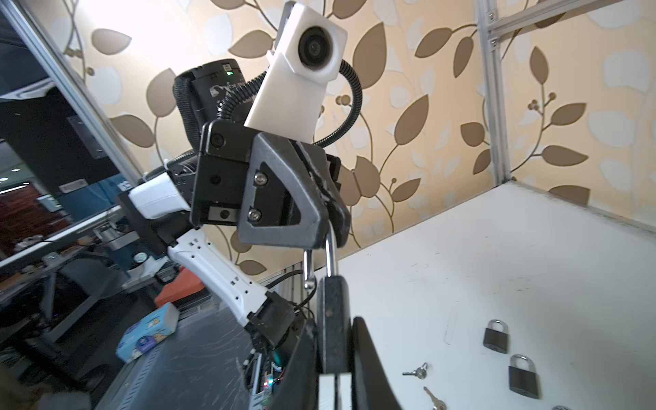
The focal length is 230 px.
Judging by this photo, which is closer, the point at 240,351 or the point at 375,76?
the point at 240,351

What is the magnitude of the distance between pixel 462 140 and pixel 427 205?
0.749ft

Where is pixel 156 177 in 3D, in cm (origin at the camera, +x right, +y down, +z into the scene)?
(-24.7, -2.8, 31.6)

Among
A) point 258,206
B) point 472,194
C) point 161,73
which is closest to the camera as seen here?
point 258,206

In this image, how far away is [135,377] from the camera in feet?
2.050

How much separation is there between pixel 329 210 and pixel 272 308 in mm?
405

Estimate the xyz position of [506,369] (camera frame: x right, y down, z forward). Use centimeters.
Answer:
(25.9, 24.3, 34.9)

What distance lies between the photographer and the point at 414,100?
2.241 feet

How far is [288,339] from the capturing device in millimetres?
463

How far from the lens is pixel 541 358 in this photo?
0.344 meters

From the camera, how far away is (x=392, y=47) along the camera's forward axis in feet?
2.060

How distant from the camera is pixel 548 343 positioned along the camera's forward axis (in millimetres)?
356

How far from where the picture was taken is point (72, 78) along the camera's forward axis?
0.534 m

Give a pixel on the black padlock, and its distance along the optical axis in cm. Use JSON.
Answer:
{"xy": [331, 312], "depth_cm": 8.0}

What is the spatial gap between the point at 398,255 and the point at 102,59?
868 millimetres

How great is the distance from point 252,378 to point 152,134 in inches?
24.22

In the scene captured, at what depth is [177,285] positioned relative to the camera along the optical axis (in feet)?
2.882

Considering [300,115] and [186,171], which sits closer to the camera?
[300,115]
